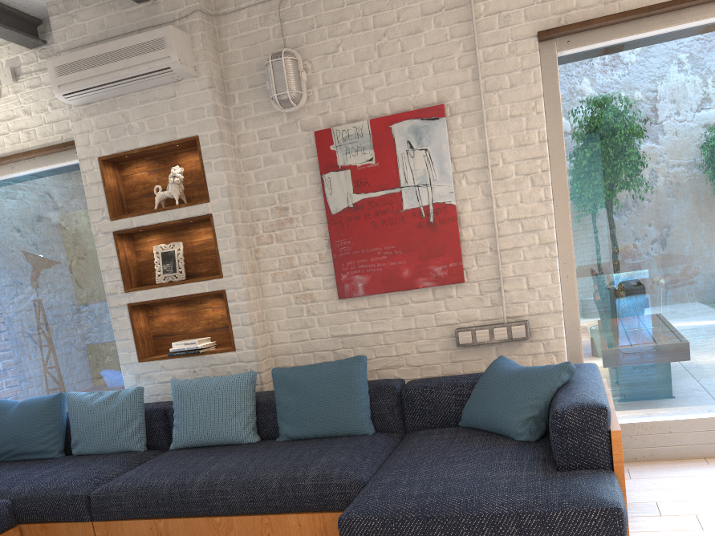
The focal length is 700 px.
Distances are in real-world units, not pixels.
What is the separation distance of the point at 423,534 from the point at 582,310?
1.98 meters

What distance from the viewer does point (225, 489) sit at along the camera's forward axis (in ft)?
10.1

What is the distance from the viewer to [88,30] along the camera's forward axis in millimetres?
4364

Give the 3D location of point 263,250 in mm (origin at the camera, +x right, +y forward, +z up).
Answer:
(-566, 4306, 98)

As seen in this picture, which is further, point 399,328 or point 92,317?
point 92,317

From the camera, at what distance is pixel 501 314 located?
3922mm

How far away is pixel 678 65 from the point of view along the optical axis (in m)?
3.75

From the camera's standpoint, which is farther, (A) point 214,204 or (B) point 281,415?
(A) point 214,204

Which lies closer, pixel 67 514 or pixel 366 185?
pixel 67 514

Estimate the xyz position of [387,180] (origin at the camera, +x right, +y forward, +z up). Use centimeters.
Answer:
(17, 405, 48)

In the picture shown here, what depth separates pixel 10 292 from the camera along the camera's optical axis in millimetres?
4954

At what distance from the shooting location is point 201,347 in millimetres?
4227

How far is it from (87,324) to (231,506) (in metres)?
2.27

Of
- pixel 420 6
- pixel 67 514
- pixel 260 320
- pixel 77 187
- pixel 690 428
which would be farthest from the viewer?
pixel 77 187

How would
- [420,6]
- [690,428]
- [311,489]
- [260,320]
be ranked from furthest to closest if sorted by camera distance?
1. [260,320]
2. [420,6]
3. [690,428]
4. [311,489]

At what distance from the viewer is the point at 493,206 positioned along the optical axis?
12.8 feet

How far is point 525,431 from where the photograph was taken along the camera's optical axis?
299 cm

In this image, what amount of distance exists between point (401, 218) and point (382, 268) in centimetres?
30

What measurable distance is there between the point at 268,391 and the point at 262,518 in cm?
102

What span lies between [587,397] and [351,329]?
1.73 m

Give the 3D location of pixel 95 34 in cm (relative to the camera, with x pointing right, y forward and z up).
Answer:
(-151, 435, 132)

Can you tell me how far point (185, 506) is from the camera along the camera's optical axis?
3.11m

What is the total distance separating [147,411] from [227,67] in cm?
205
